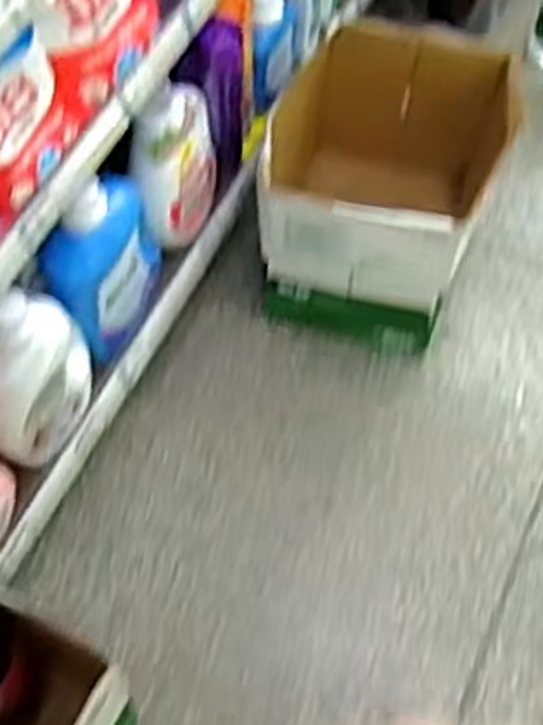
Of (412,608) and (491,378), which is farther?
(491,378)

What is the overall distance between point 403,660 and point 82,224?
73.6 centimetres

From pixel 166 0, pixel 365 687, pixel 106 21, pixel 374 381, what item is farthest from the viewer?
pixel 374 381

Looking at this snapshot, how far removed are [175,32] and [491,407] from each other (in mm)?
753

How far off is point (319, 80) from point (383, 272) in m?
0.39

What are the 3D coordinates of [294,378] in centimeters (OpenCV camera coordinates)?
(3.7, 2.4, 160.7)

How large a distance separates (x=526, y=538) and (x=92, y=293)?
720 mm

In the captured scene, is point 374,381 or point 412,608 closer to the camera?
point 412,608

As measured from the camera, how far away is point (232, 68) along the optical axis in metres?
1.44

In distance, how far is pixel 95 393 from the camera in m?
1.44

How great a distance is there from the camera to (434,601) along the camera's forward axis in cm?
146.1

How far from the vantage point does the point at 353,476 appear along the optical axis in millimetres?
1542

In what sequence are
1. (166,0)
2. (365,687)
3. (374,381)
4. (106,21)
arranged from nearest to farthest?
1. (106,21)
2. (166,0)
3. (365,687)
4. (374,381)

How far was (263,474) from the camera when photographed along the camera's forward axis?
1531 mm

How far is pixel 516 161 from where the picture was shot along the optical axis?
1853 millimetres

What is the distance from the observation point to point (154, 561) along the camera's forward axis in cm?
147.1

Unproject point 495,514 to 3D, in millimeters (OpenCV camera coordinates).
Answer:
(330, 222, 1522)

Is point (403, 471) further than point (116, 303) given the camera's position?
Yes

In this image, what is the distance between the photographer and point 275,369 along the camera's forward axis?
5.284ft

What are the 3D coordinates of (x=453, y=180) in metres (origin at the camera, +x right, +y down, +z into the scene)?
(0.313, -0.312, 1.727)

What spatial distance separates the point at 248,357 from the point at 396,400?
24.3 cm

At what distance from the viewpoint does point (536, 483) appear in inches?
60.80

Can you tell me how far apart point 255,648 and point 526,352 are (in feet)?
2.08
